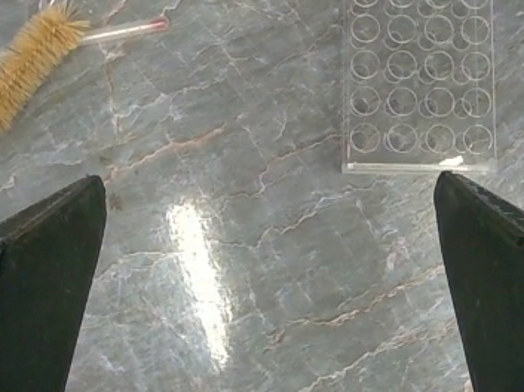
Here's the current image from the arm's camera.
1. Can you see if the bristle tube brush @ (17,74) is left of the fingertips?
Yes.
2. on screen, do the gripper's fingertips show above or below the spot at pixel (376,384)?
Above.
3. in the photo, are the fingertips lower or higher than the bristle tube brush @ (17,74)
Lower.
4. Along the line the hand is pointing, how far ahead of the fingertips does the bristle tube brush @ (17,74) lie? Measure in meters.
0.137 m.
